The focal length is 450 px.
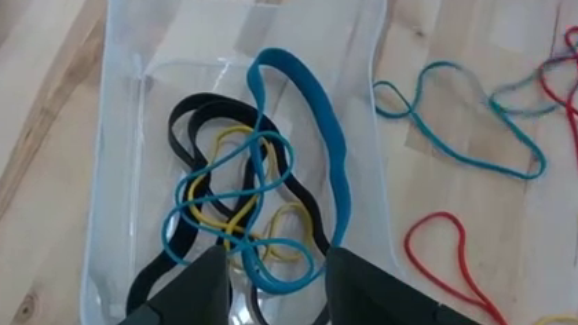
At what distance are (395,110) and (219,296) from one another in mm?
257

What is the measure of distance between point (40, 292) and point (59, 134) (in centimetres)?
9.2

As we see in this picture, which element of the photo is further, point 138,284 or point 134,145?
point 134,145

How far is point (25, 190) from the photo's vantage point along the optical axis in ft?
0.768

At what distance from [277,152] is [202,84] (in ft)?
0.232

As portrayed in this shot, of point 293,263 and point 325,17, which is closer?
point 293,263

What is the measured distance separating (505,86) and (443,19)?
0.220 ft

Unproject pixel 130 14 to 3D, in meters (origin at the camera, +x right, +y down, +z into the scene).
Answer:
(-0.107, -0.099, 0.293)

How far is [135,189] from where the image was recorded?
0.249m

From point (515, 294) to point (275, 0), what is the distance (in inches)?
9.82

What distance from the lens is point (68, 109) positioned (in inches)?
10.16

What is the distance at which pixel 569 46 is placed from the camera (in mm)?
375

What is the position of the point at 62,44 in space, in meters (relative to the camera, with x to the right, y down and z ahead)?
(-0.144, -0.075, 0.273)

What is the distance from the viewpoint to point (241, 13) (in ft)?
1.033

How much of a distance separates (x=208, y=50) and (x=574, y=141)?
26.7 cm

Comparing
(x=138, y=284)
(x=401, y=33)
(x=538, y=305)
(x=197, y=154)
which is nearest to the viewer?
(x=138, y=284)

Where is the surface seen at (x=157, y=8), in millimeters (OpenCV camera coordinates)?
(-90, -104, 300)

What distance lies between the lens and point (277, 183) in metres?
0.227

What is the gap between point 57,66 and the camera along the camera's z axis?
26.7 centimetres

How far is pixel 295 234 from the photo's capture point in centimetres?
25.8

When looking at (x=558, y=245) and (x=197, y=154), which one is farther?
(x=558, y=245)

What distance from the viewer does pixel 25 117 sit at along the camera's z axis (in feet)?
0.819

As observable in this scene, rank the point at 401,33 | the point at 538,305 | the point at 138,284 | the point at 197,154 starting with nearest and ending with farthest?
the point at 138,284
the point at 197,154
the point at 538,305
the point at 401,33
